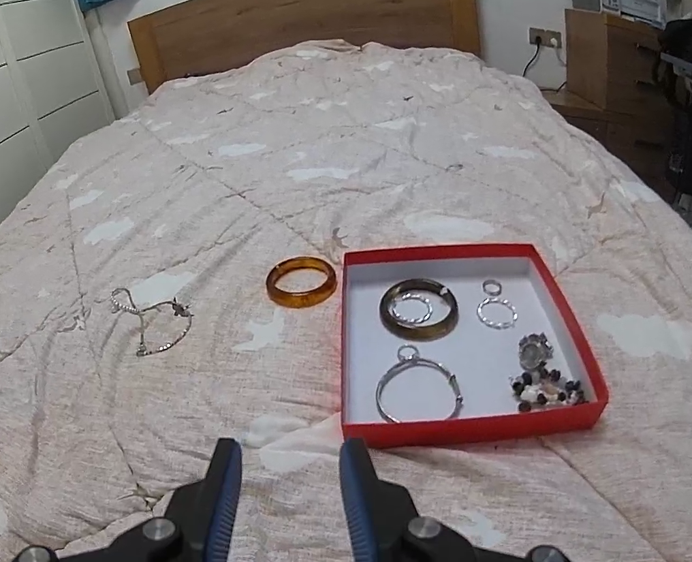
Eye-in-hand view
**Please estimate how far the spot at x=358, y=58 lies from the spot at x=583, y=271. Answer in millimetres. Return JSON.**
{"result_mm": 1255}

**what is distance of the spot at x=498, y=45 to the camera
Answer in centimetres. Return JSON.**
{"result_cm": 164}

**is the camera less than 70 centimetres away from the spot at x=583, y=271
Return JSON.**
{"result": true}

